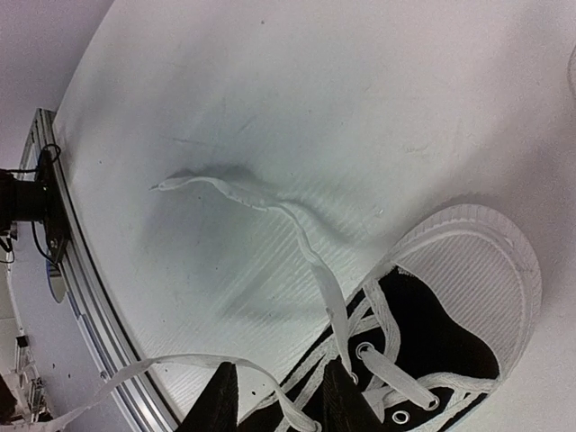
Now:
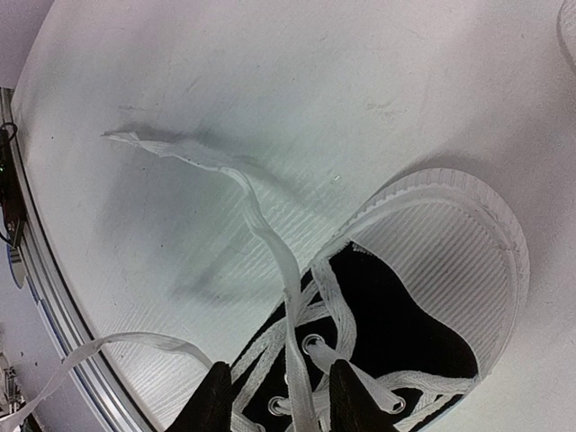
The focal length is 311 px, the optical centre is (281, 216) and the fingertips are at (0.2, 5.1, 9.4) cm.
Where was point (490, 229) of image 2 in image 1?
[509, 255]
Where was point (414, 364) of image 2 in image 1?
[447, 367]
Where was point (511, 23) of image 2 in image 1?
[528, 72]
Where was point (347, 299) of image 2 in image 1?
[393, 312]
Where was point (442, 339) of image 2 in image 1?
[470, 346]
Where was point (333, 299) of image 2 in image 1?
[382, 312]
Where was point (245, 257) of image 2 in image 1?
[297, 280]
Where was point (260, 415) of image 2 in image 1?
[317, 413]
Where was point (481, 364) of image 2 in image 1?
[502, 367]
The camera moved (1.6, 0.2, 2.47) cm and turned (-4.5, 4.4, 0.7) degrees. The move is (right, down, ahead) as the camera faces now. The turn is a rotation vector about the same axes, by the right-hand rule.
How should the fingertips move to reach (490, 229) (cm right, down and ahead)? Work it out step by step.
Match in image 1: (509, 255)
Lens distortion: too large to triangulate
Estimated depth: about 8.7 cm
Right of the camera: about 7.0 cm
Down from the camera: about 0.4 cm
Offset = (right, down, depth) - fingertips = (7.0, 0.4, 8.7) - (0.2, 5.1, 9.4) = (6.8, -4.7, -0.7) cm
Is that point where the fingertips would close? no
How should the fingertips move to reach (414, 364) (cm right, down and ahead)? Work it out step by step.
Match in image 1: (447, 367)
Lens distortion: too large to triangulate
Estimated depth: about 9.8 cm
Right of the camera: about 4.9 cm
Down from the camera: about 5.4 cm
Offset = (right, down, depth) - fingertips = (4.9, 5.4, 9.8) - (0.2, 5.1, 9.4) = (4.7, 0.3, 0.4) cm
Is that point where the fingertips would close? maybe
